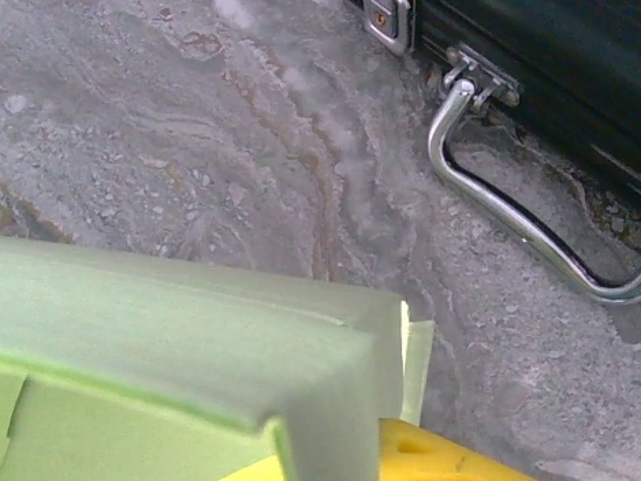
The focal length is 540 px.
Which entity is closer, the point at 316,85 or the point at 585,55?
the point at 585,55

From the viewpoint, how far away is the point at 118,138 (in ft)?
0.84

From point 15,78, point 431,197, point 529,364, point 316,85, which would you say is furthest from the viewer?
point 15,78

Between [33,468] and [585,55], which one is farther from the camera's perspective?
[33,468]

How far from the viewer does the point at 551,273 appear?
200mm

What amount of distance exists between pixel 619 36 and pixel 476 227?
8.4 cm

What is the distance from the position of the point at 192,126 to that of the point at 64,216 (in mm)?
68

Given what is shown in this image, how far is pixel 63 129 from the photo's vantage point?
261 mm

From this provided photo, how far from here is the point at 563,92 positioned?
177 millimetres

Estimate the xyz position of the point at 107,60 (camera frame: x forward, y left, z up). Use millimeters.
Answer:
(272, 105, 89)

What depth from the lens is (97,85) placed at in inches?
10.54

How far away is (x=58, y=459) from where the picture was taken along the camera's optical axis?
0.19 metres

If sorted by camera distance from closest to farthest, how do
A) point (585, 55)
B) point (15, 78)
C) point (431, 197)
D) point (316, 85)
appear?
point (585, 55), point (431, 197), point (316, 85), point (15, 78)

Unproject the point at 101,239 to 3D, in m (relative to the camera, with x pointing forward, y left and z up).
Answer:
(0.237, 0.094, 0.000)

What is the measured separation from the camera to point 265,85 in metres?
0.25

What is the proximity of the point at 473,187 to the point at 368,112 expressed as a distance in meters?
0.06

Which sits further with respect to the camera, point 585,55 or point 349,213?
point 349,213

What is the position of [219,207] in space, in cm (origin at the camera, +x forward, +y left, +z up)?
(23.4, 4.3, 1.4)

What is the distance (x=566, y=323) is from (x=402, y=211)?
3.04 inches

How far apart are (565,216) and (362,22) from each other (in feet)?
0.43

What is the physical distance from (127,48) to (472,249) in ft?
0.64

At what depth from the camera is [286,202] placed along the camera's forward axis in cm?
22.9

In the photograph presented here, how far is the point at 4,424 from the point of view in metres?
0.19
